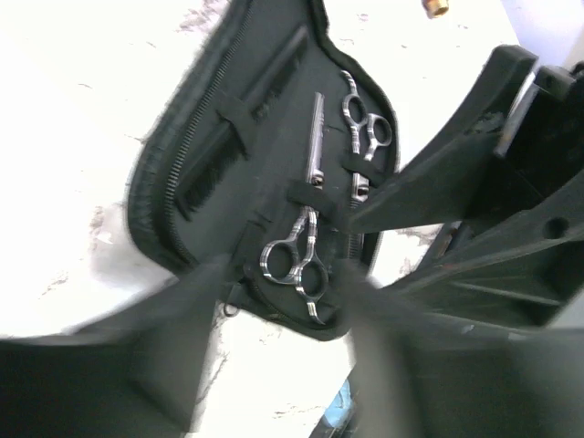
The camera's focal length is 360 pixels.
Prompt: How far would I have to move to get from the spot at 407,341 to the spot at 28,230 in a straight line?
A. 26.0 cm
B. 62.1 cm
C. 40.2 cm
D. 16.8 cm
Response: D

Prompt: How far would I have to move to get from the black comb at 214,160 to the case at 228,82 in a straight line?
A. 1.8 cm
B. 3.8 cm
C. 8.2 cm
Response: B

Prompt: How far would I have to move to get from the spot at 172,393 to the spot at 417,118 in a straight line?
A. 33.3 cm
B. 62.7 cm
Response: A

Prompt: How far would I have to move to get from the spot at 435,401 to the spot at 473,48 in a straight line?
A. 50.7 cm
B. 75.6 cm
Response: A

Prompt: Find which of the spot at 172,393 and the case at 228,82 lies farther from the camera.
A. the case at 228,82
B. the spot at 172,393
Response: A

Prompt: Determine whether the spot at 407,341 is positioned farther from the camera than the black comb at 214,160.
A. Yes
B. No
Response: B

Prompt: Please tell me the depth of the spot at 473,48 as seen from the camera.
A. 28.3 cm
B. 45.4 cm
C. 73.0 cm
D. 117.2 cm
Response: B

